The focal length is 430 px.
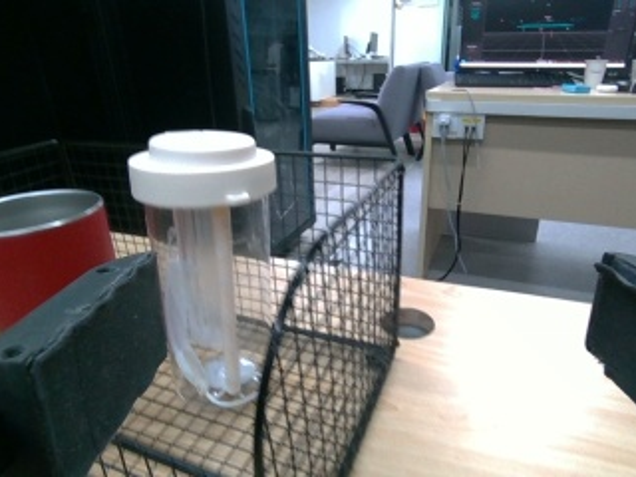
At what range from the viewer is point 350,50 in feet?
15.214

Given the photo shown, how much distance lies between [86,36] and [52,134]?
31.3 cm

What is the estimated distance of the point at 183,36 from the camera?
4.261 ft

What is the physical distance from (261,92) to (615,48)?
4.338 feet

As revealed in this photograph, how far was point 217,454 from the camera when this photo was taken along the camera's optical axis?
0.273 metres

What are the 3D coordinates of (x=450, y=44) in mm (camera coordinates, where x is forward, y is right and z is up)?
(4243, 1325, 1940)

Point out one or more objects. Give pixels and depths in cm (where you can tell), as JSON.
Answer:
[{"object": "tumbler", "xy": [207, 269]}, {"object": "red cup", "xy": [26, 247], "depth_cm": 24.9}]

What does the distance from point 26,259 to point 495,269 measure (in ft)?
6.018

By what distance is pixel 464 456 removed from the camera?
0.862 feet

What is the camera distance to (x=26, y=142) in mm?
1259

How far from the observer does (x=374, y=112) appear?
3.188m

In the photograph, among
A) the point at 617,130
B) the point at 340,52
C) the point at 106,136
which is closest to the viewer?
the point at 617,130

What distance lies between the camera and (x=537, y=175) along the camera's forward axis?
142.0 cm

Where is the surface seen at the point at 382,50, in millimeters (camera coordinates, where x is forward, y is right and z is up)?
(4531, 688, 1989)

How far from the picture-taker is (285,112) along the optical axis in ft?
5.738

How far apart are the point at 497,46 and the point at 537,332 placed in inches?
64.18

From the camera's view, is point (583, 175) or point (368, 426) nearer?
point (368, 426)
